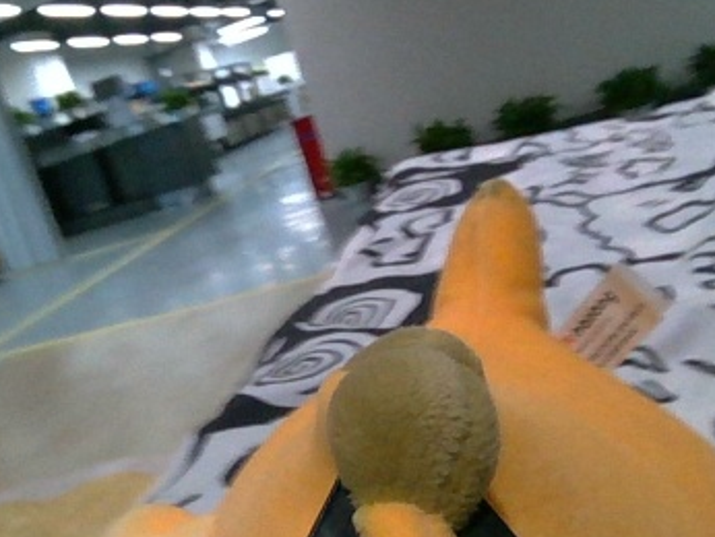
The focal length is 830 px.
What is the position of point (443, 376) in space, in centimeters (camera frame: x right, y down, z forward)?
(0.9, 1.2, 9.0)

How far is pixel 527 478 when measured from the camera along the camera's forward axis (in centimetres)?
11.2

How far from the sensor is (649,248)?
2.466 feet

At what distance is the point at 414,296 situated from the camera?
82.5 cm

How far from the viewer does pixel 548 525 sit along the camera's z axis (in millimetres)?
108

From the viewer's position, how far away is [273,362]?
0.730 metres

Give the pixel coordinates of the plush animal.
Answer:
(616, 488)

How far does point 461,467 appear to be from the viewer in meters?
0.085

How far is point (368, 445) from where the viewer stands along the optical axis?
0.087 meters

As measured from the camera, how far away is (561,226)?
0.909m

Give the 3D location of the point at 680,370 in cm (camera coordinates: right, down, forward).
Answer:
(20.9, 6.6, 53.7)
